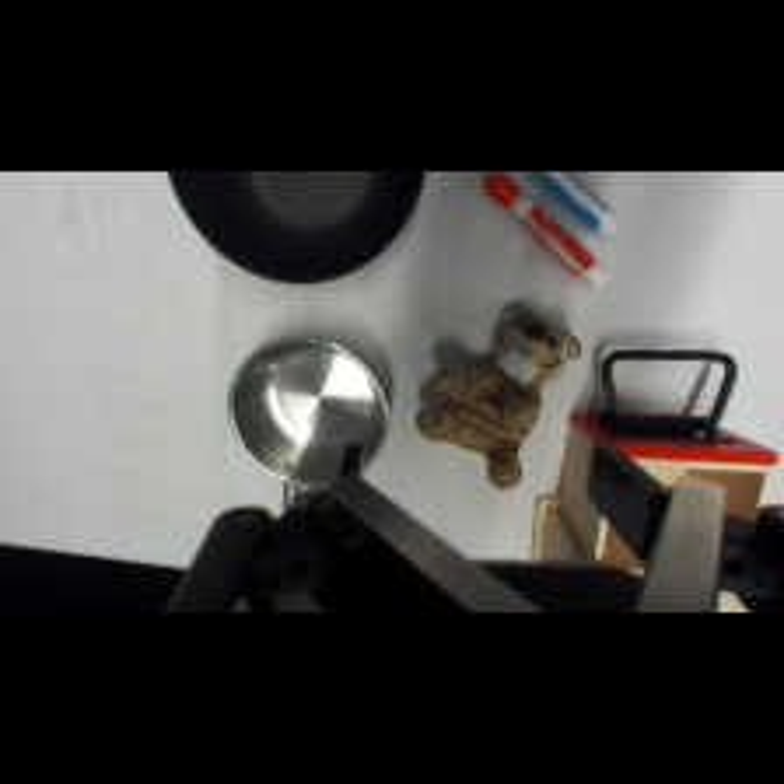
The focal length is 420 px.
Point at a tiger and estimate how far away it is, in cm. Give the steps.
Position in the image: (495, 393)
Edges: (462, 445), (550, 319)
Size in pixels = √((550 − 462)² + (445 − 319)²) = 154 px
Real size ≈ 12.5 cm
Depth = focal length × real size ÷ size in pixels = 420 × 12.5 ÷ 154 = 34.1 cm
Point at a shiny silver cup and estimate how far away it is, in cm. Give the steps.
Position in the image: (309, 404)
Edges: (255, 458), (356, 357)
Size in pixels = √((356 − 255)² + (458 − 357)²) = 143 px
Real size ≈ 12.8 cm
Depth = focal length × real size ÷ size in pixels = 420 × 12.8 ÷ 143 = 37.6 cm
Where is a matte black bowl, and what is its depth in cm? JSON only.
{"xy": [299, 218], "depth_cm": 34.7}
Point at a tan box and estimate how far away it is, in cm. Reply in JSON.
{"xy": [673, 460], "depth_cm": 30.9}
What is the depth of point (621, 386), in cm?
37.9
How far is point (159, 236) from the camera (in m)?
0.36
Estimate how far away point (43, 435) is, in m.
0.43
